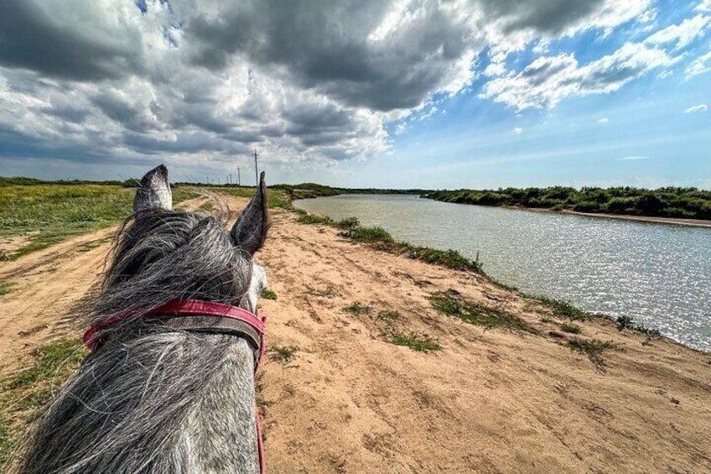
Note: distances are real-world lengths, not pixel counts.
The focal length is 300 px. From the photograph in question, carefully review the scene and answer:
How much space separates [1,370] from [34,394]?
81 centimetres

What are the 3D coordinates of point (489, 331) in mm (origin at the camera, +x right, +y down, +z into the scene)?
(1923, 1362, 4285)

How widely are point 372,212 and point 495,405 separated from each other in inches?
909

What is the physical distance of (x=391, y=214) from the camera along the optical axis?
23.6 meters

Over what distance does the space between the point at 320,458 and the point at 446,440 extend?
1043mm

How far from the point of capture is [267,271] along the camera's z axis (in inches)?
274

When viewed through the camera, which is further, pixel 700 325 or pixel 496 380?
pixel 700 325

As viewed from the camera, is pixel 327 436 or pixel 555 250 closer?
pixel 327 436

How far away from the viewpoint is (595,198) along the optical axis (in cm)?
2602

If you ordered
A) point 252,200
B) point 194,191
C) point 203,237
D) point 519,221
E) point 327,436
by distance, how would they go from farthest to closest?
1. point 519,221
2. point 327,436
3. point 194,191
4. point 252,200
5. point 203,237

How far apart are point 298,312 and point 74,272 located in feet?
17.5

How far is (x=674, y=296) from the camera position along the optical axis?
584 cm

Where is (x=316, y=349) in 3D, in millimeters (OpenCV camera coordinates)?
(-489, 1409, 3738)

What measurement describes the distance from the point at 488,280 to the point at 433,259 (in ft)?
5.17

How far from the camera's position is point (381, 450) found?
2.39 m

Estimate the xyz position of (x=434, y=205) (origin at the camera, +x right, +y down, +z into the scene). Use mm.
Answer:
(9538, -3735, 35875)

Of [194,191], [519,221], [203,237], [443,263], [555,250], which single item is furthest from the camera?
[519,221]

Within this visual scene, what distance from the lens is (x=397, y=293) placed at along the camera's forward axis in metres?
5.60

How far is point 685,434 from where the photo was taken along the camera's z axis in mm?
2561

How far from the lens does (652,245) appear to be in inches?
410

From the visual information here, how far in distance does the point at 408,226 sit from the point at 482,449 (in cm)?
1431

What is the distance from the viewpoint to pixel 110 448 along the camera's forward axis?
0.69 m

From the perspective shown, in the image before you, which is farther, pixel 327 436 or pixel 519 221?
pixel 519 221
